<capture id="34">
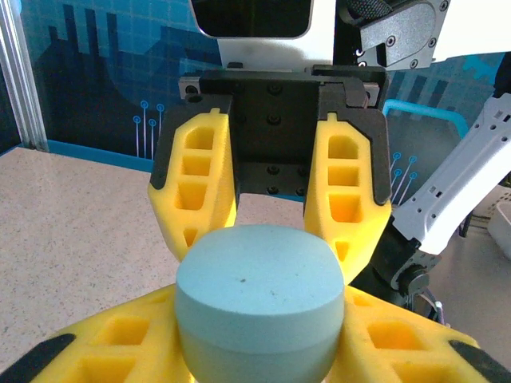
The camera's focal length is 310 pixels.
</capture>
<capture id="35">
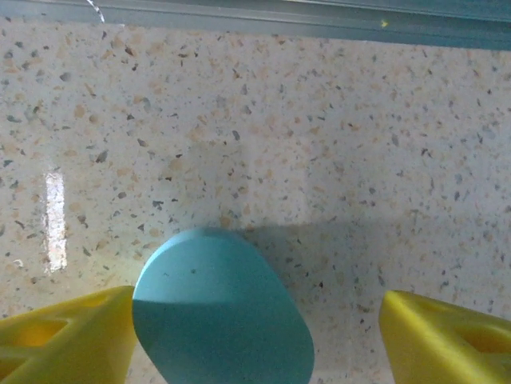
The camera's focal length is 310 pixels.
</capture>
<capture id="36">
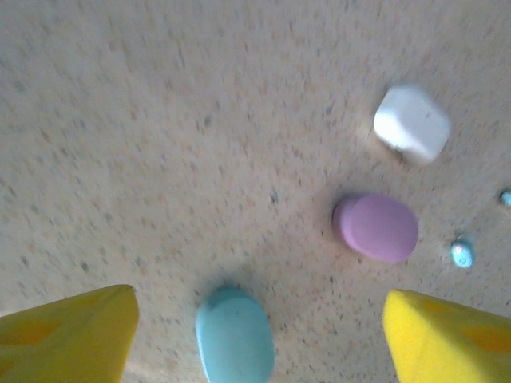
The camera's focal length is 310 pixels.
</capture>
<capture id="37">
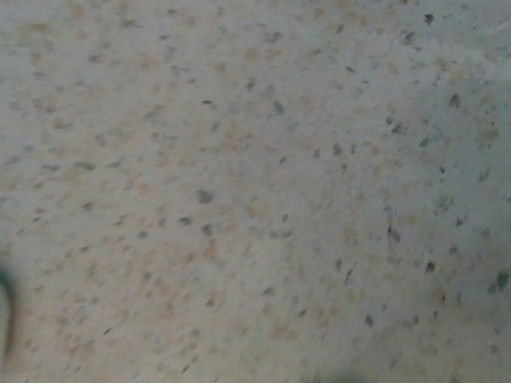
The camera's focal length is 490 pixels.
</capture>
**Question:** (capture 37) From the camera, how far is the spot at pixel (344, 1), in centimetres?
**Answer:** I'd estimate 10.9cm.

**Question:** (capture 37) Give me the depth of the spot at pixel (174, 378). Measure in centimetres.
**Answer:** I'd say 13.7cm.

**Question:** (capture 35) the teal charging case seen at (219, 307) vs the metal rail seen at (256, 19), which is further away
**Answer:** Probably the metal rail.

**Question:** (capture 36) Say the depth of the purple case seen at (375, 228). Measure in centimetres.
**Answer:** Approximately 19.9cm.

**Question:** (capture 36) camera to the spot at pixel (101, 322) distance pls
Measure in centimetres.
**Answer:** I'd estimate 7.2cm.

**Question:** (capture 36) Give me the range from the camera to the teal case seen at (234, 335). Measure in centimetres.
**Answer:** Somewhere near 16.8cm.

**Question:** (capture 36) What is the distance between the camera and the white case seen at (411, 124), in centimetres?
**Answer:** It's about 21.2cm away.

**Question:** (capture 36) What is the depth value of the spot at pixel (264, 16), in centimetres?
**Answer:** I'd estimate 19.6cm.

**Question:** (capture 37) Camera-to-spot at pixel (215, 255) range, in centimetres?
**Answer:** The spot at pixel (215, 255) sits about 12.7cm away.

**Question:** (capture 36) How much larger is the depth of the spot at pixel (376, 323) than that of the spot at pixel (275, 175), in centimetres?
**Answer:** The gap is 3.2cm.

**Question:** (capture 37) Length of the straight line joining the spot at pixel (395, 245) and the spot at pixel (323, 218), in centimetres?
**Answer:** About 1.8cm apart.

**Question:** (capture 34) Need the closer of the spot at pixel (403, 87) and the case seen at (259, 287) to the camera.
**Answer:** It looks like the case seen at (259, 287) is nearer.

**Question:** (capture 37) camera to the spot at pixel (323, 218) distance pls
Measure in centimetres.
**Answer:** Its depth is about 11.6cm.

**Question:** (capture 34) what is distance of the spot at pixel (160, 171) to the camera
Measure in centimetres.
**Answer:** It's 11.1cm away.

